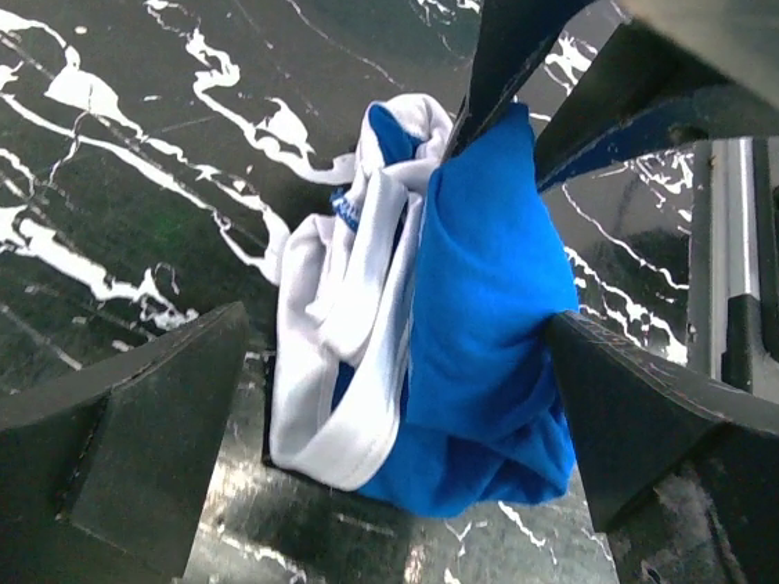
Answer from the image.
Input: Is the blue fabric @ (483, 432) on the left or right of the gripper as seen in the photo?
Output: Right, judging by the image.
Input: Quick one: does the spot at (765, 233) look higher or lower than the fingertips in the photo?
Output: The spot at (765, 233) is higher in the photo.
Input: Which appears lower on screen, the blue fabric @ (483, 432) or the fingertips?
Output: The blue fabric @ (483, 432) is lower in the frame.
